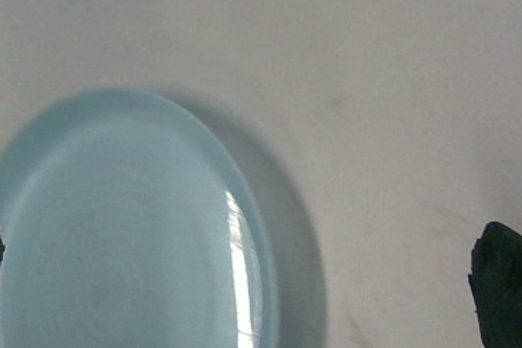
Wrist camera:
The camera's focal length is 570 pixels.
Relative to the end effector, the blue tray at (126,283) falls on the left.
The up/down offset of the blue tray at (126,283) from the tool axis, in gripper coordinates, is 127 mm down.
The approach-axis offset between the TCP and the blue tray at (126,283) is 103 mm.
